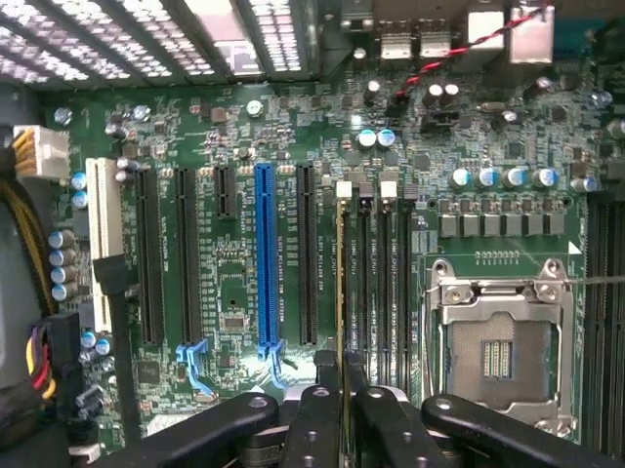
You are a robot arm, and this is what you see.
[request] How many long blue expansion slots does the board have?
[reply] One
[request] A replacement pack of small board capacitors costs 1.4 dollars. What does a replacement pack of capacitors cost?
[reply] 1.4 dollars
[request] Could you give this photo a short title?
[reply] Robot gripper over a green motherboard
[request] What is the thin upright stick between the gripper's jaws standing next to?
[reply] The dark memory slots
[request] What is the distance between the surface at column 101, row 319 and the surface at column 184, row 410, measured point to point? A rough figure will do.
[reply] It comes to 0.07 m.
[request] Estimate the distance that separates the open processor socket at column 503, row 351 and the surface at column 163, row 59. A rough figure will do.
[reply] Around 0.21 m.
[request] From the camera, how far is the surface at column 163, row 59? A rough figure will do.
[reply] I'd estimate 0.16 m.
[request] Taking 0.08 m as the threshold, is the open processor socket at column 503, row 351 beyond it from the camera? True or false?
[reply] True.
